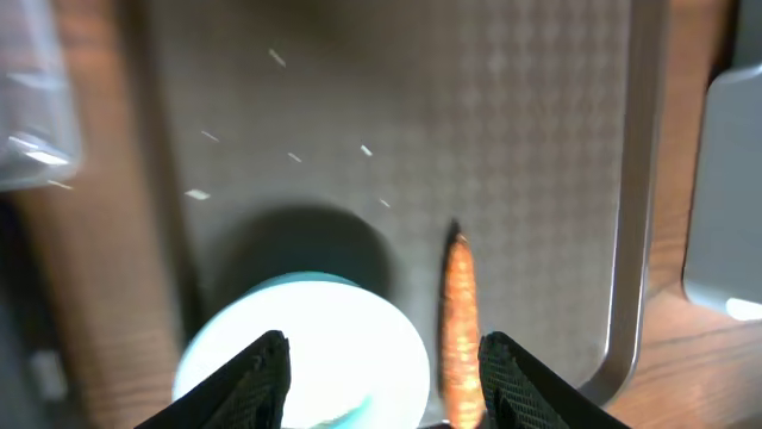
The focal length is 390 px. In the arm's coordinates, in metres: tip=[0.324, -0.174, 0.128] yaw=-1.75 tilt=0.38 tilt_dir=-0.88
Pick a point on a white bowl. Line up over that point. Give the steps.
White bowl: at (358, 350)
Where the gripper would land: (325, 232)
Offset right in the image: about 0.020 m
Offset up in the image: about -0.075 m
Image right, in the arm's axes = (cos(yaw), sin(yaw)) = (cos(-1.75), sin(-1.75)) = (-0.178, -0.984)
Image up, in the arm's axes = (-sin(yaw), cos(yaw)) = (0.984, -0.178)
Move = offset right * image right + offset up * image up = 0.020 * (-0.178, -0.984) + (-0.075) * (0.984, -0.178) = (-0.077, -0.006) m
New position = tip + move = (0.324, -0.174) + (-0.077, -0.006) = (0.247, -0.180) m
Distance to move = sqrt((-0.077)^2 + (-0.006)^2) = 0.077 m
Lined up before the move (within 0.02 m)? 0.077 >= 0.02, so no
